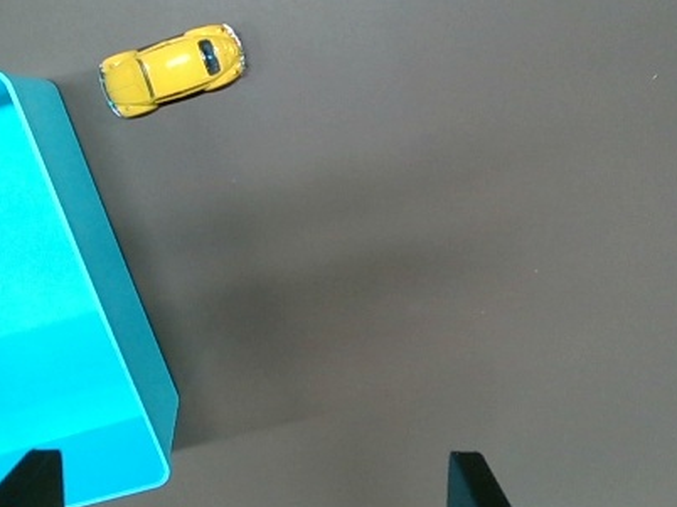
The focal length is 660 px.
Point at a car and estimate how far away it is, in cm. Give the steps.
Pixel: (170, 71)
Edge pixels: (104, 93), (242, 47)
Size in pixels = √((242 - 104)² + (93 - 47)²) = 145 px
Actual size ≈ 10.9 cm
Depth = focal length · actual size / size in pixels = 660 · 10.9 / 145 = 49.6 cm
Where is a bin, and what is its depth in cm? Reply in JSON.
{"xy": [120, 297], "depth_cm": 50.3}
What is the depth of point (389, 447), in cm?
59.5
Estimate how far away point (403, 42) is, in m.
0.50
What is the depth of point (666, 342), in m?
0.57
